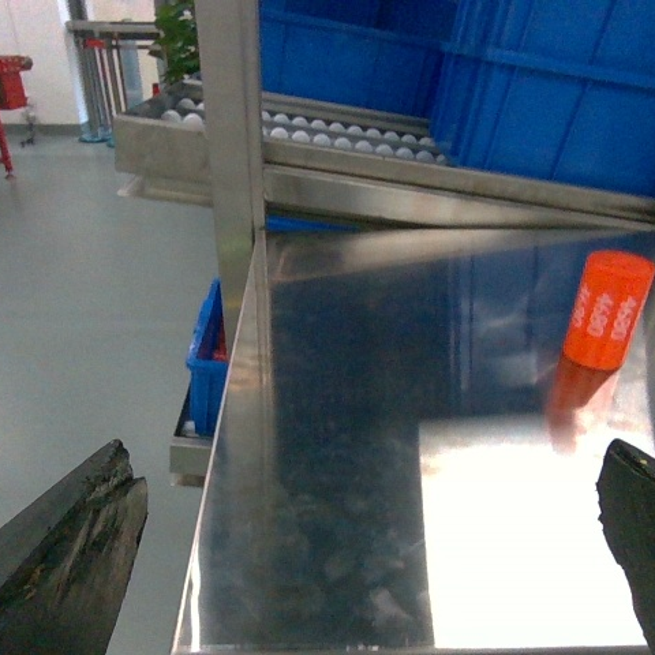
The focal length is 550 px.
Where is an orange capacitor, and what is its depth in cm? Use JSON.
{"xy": [616, 280], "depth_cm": 39.7}
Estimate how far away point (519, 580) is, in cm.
26.8
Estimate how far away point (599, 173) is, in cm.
78.5
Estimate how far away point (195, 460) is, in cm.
100.1
